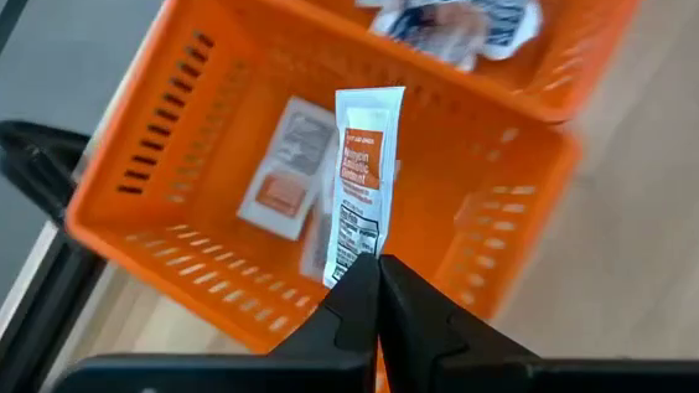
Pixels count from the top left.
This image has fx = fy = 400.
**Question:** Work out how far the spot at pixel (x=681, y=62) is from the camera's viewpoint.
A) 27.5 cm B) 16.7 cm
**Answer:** B)

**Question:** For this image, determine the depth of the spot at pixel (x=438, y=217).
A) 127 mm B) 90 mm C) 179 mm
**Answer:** C)

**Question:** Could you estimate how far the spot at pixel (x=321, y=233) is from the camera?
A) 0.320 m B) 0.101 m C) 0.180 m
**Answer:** C)

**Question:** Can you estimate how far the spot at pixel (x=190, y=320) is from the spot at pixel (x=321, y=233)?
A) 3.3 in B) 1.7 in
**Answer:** A)

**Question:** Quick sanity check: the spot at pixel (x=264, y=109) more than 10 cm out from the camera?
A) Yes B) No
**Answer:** A)

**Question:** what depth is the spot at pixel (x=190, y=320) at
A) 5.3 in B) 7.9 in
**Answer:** B)

